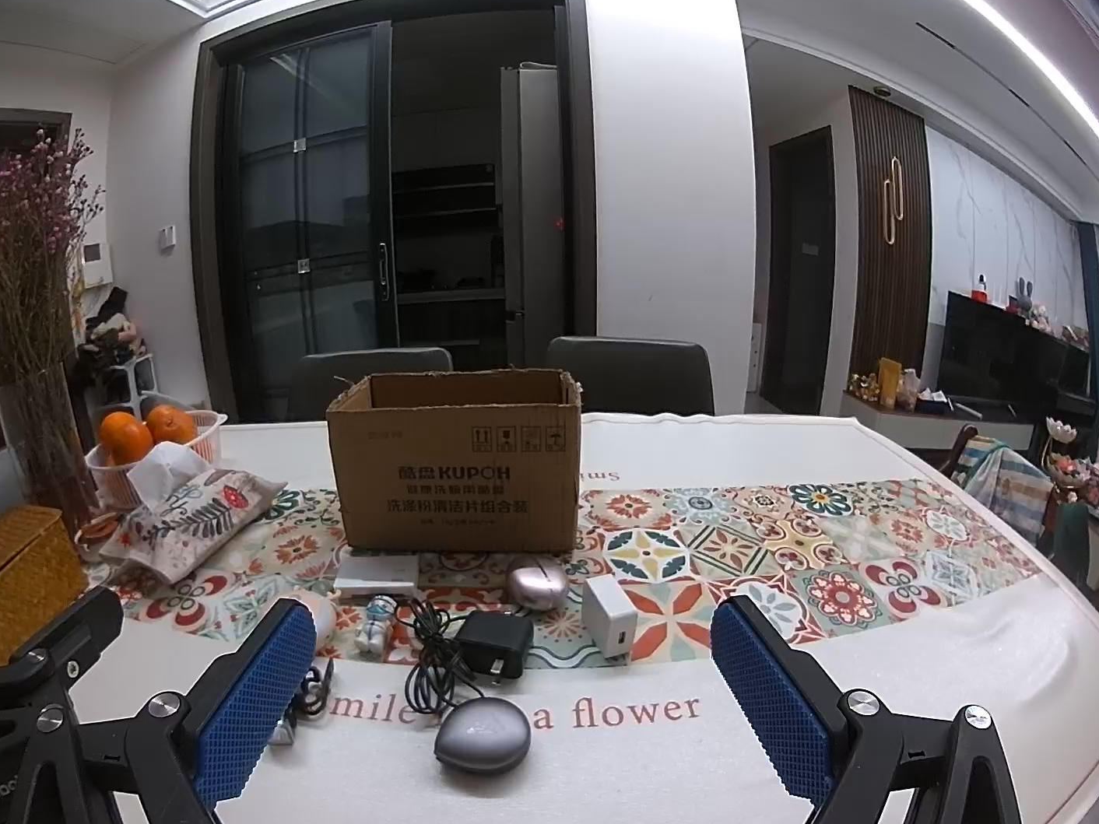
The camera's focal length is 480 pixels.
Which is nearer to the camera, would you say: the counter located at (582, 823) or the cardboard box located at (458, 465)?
I'd say the counter.

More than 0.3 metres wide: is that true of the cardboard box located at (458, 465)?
no

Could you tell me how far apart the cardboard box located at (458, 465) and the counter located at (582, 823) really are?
Around 302 millimetres.

